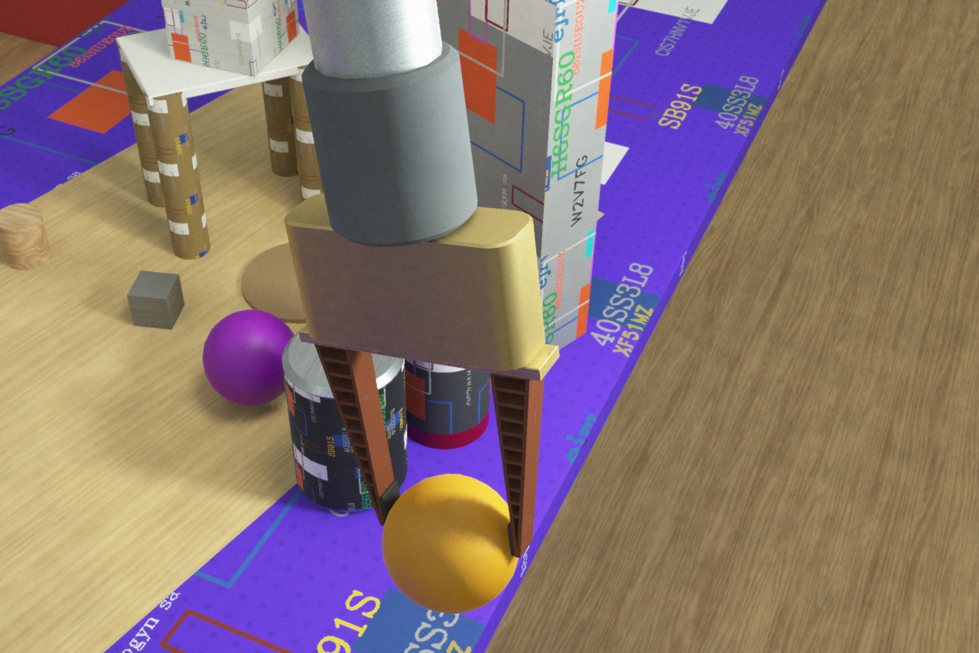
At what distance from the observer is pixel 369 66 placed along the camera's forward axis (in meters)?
0.440

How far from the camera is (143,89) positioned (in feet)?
2.928

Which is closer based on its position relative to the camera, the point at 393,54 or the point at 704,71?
the point at 393,54

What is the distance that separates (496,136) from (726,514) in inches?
53.13

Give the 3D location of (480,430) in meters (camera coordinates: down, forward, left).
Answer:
(0.071, 0.835, 0.006)

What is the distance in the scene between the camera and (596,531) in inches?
78.17

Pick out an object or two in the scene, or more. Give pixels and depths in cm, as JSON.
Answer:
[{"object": "ball", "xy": [247, 356], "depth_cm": 81.2}, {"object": "cylinder", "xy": [24, 237], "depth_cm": 94.7}]

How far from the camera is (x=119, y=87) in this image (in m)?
1.184

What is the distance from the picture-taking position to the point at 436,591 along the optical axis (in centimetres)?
55.2

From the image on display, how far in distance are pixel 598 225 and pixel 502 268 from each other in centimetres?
56.9

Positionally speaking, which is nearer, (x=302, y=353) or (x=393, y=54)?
(x=393, y=54)

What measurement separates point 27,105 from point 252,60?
36.9 cm

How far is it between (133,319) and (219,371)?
134 mm

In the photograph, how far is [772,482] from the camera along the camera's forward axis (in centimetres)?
207.5

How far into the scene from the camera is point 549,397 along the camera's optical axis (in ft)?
2.853

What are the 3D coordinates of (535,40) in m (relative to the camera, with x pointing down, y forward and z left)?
(-0.172, 0.733, -0.028)

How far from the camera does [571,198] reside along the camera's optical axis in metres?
0.817

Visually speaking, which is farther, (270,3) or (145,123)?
(145,123)
